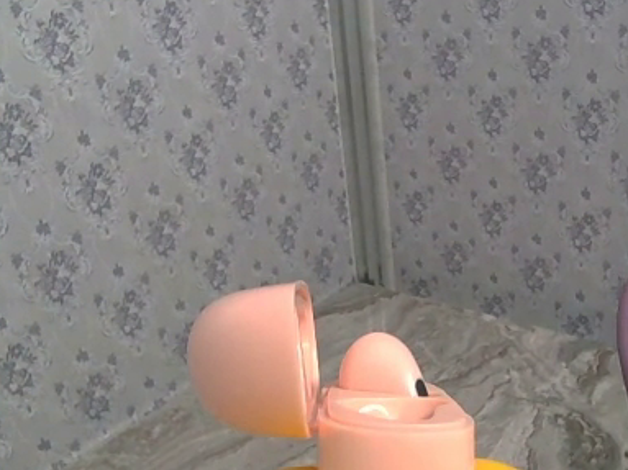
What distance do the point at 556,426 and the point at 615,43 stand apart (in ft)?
1.270

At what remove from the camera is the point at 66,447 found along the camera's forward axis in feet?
2.062

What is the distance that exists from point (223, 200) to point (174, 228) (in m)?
0.070

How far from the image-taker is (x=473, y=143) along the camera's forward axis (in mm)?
781

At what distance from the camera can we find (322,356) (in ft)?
2.381

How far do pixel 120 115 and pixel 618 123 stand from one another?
502 millimetres

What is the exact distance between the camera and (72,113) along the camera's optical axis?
59.6cm

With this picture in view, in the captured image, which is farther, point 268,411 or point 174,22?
point 174,22

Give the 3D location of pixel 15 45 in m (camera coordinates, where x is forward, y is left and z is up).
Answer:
(0.553, 0.240, 0.153)

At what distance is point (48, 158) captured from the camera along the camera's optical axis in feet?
1.916

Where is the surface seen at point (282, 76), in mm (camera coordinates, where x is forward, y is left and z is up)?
(777, 35, 187)

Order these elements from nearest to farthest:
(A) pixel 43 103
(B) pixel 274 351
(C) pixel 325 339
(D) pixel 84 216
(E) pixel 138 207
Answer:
1. (B) pixel 274 351
2. (A) pixel 43 103
3. (D) pixel 84 216
4. (E) pixel 138 207
5. (C) pixel 325 339

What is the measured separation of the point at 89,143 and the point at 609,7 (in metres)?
0.520

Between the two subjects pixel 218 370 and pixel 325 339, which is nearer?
pixel 218 370

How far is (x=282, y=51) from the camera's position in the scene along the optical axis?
77.2 centimetres

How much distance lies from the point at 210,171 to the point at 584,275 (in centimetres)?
44.8

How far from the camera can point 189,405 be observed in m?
0.670

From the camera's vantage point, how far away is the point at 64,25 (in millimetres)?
580

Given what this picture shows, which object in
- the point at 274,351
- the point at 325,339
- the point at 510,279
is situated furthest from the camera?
the point at 510,279

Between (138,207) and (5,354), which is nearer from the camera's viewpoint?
(5,354)

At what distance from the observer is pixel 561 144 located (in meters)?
0.705

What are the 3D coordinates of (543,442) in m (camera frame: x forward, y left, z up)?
(0.538, -0.201, -0.183)

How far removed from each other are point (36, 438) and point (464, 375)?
0.414 m
